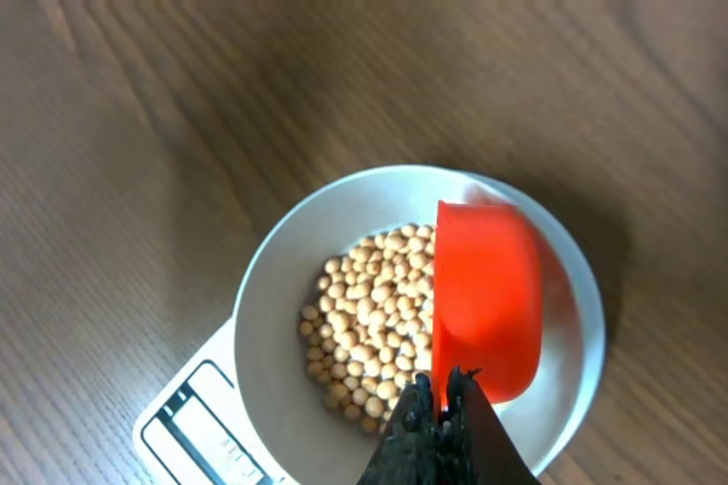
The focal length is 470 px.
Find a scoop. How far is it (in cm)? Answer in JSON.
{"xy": [487, 318], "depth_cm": 12.2}
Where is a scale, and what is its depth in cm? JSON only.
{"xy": [199, 447], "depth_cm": 22.2}
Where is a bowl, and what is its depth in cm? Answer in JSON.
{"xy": [383, 198], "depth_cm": 18.0}
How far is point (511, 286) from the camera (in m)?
0.126
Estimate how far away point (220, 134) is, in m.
0.263
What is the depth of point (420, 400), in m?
0.083
